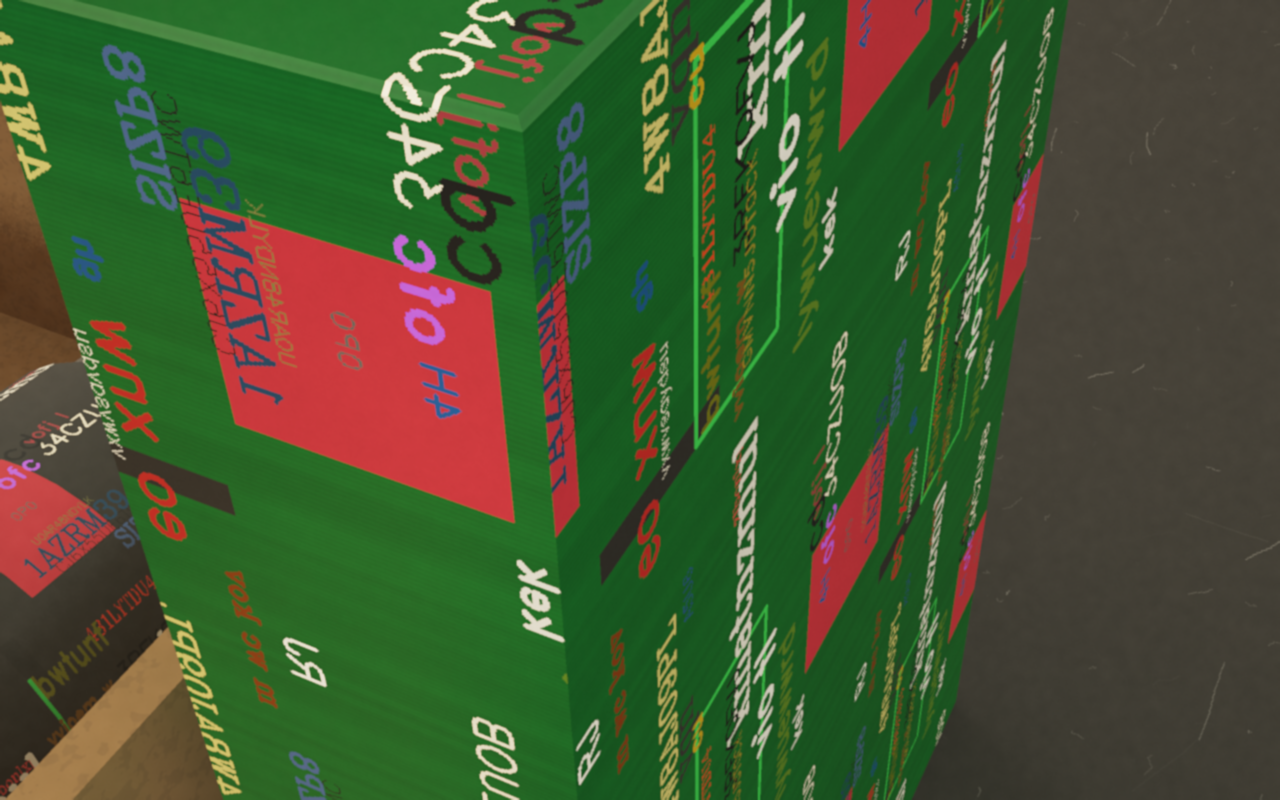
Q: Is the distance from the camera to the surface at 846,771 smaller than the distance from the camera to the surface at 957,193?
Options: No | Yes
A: No
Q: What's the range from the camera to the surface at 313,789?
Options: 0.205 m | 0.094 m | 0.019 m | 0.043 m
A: 0.205 m
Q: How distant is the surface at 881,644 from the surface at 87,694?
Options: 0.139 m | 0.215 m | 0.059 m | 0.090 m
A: 0.139 m
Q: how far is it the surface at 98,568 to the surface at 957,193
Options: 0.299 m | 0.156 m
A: 0.156 m
